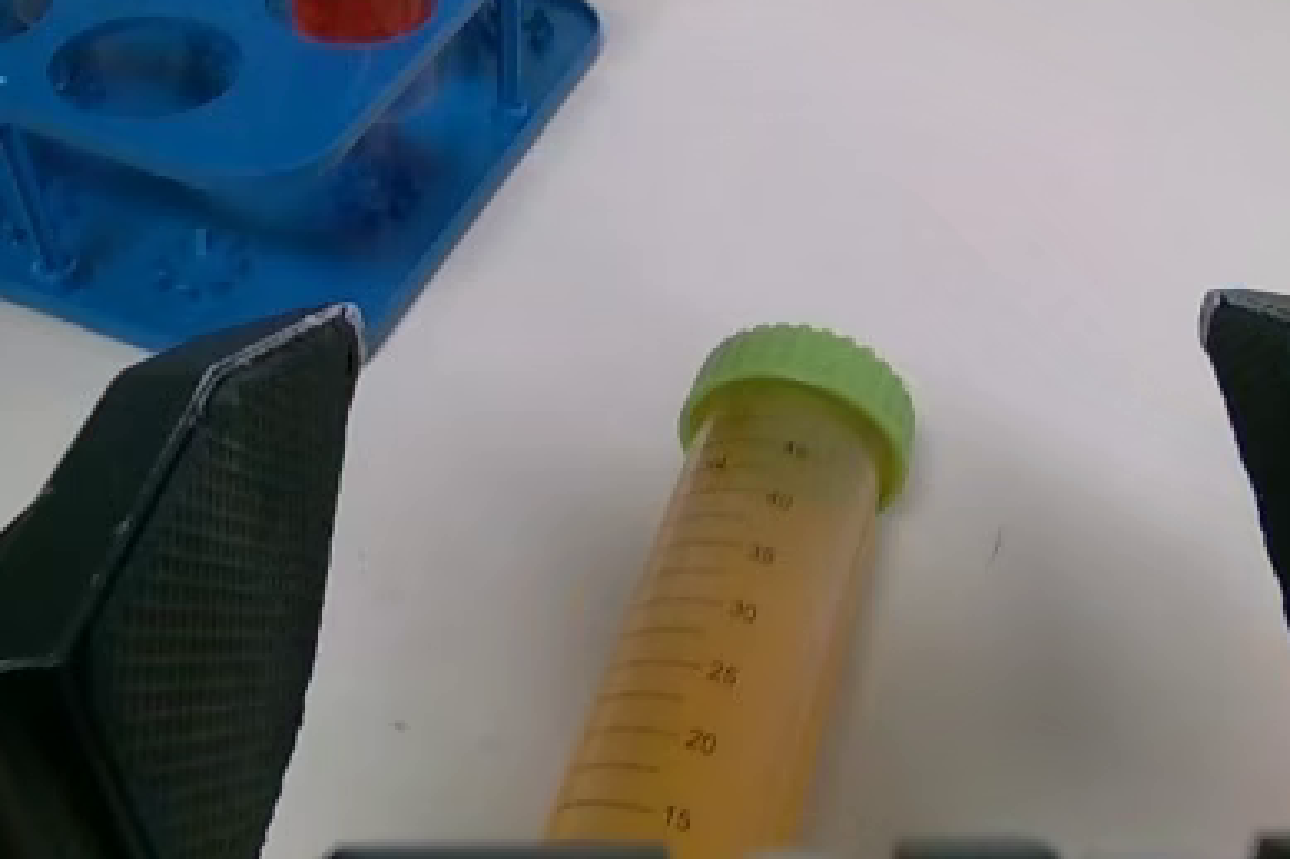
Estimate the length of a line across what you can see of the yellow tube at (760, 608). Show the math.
True span ~ 3.0 cm
Edges: (643, 570), (854, 639)
Span in pixels = sqrt((854 - 643)**2 + (639 - 570)**2) = 222 px
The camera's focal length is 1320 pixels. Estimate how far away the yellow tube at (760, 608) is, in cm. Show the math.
Distance from the camera = focal length * true span / span in pixels = 1320 * 3.0 / 222 = 17.8 cm
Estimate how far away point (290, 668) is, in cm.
8.5
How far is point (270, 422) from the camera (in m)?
0.085
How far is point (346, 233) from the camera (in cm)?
23.3
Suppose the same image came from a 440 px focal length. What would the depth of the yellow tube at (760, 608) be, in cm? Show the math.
Distance from the camera = focal length * true span / span in pixels = 440 * 3.0 / 222 = 5.9 cm
